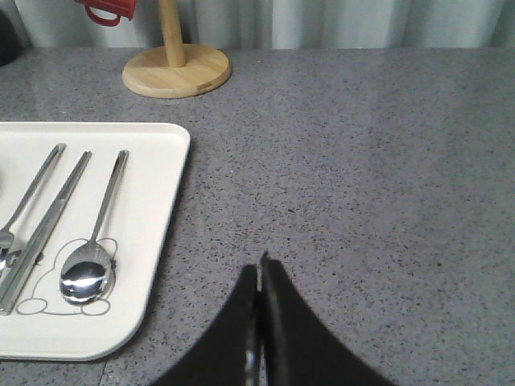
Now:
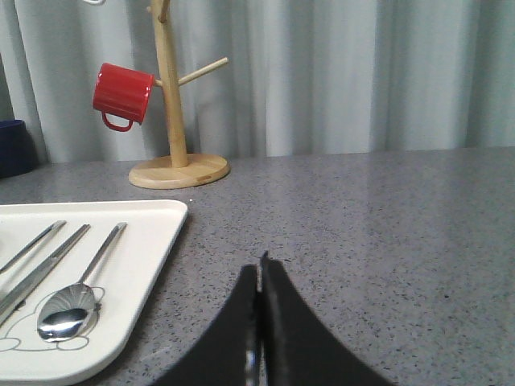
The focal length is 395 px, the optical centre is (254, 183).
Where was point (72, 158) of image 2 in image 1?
[56, 41]
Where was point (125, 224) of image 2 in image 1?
[128, 153]
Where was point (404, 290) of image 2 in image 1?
[400, 255]
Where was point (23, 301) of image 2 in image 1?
[41, 253]
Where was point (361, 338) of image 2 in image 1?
[356, 311]
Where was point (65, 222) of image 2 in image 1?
[65, 146]
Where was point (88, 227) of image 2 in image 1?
[90, 154]
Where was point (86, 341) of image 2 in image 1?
[108, 306]
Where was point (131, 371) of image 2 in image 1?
[151, 339]
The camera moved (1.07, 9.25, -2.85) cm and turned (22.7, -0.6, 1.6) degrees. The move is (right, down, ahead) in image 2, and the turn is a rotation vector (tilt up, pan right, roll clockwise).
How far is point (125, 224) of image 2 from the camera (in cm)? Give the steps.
Match in image 1: (128, 153)
Lens distortion: small
Corrected for the turn = (128, 153) rotated by (-22.7, 0.6, -1.6) degrees = (128, 318)
Disparity in y = 318 - 224 = 94 px
Pixels from centre = 318 - 183 = 135 px
Depth = (focal length * move down - pixels from centre * move ahead) / disparity = (395 * 9.25 - 135 * (-2.85)) / 94 = (3653.75 - (-384.75)) / 94 = 4038.5 / 94 = 43.0 cm
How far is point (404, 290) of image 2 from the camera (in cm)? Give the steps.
Match in image 1: (400, 255)
Lens distortion: small
Corrected for the turn = (400, 255) rotated by (-22.7, 0.6, -1.6) degrees = (435, 435)
Disparity in y = 435 - 290 = 145 px
Pixels from centre = 435 - 183 = 252 px
Depth = (focal length * move down - pixels from centre * move ahead) / disparity = (395 * 9.25 - 252 * (-2.85)) / 145 = (3653.75 - (-718.2)) / 145 = 4371.95 / 145 = 30.2 cm
